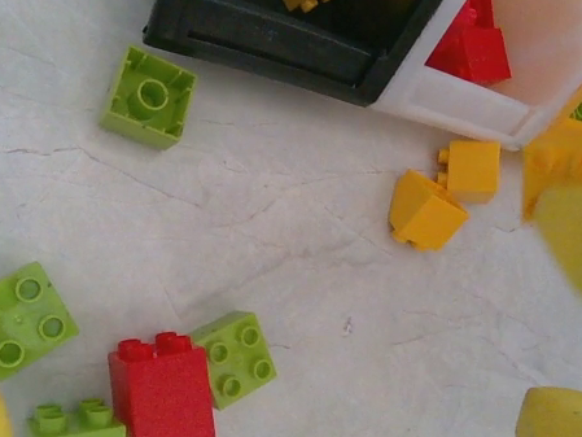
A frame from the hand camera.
To reach the green lego at [241, 365], does the green brick at [16, 319] need to go left or right, judging by the image?
Right.
Can you tell me whether moving the gripper 5 cm forward would leave its fingertips short of the green lego at [241, 365]?
Yep.
